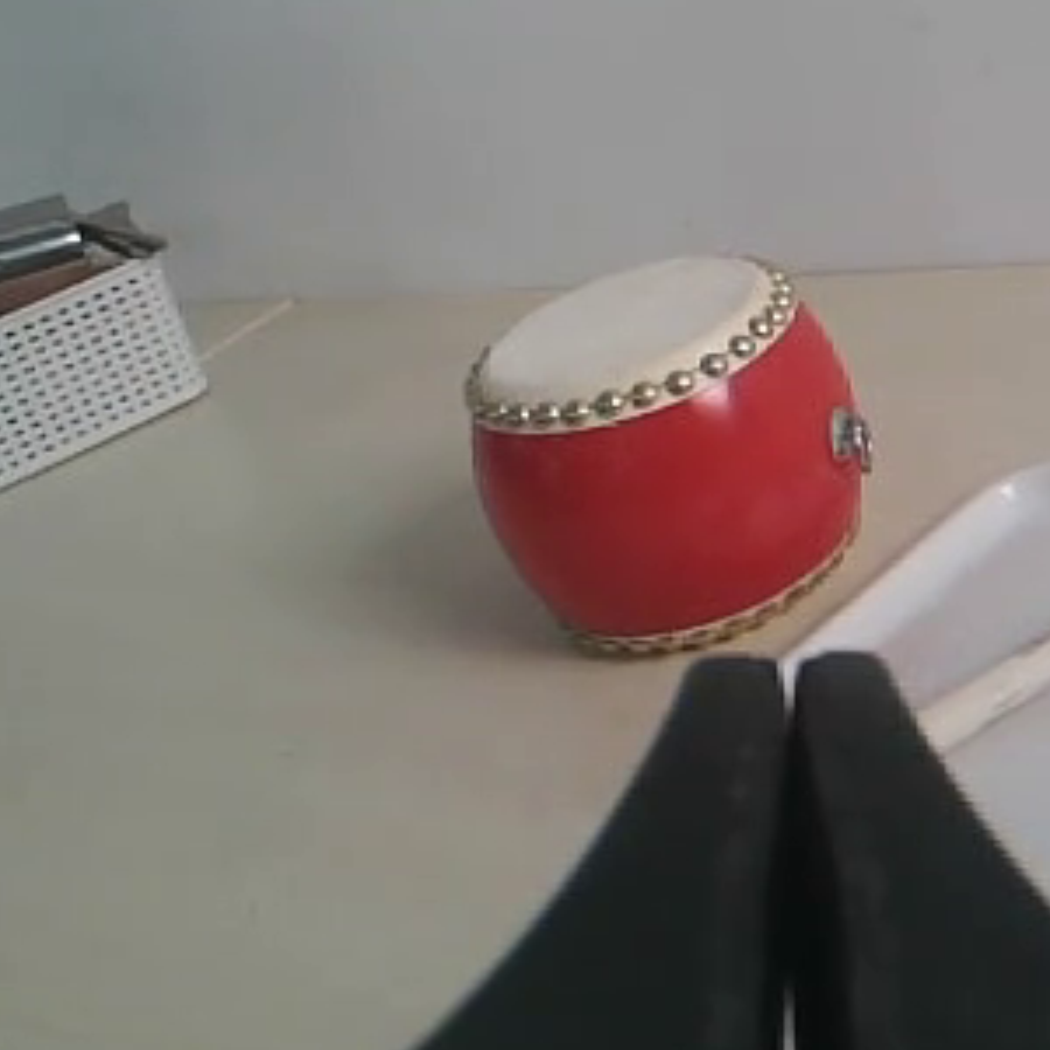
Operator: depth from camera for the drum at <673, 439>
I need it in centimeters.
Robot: 57.8
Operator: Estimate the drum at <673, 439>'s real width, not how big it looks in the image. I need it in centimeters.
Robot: 13.8
